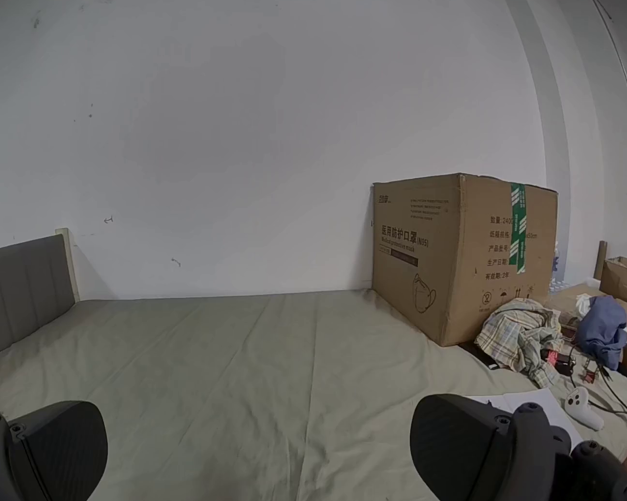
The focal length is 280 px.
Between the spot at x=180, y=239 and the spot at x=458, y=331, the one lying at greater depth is the spot at x=180, y=239.
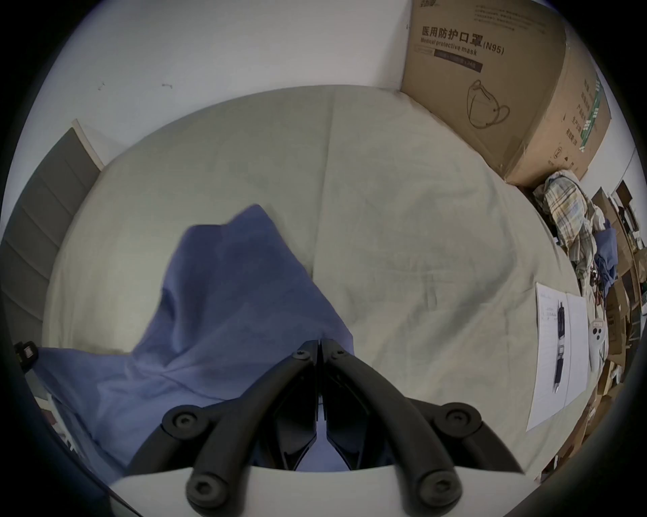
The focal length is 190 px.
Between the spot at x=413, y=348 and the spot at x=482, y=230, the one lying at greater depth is the spot at x=482, y=230.
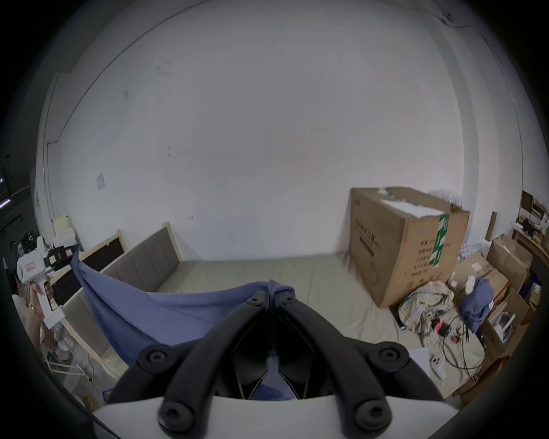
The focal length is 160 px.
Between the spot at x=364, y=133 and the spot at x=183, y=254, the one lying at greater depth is the spot at x=183, y=254.
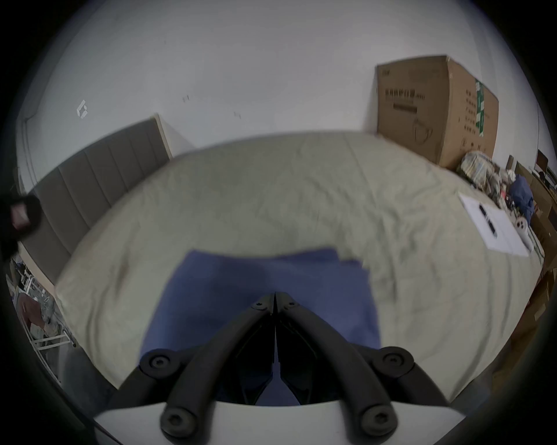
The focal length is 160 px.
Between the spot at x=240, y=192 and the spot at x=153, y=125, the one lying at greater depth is the spot at x=153, y=125.
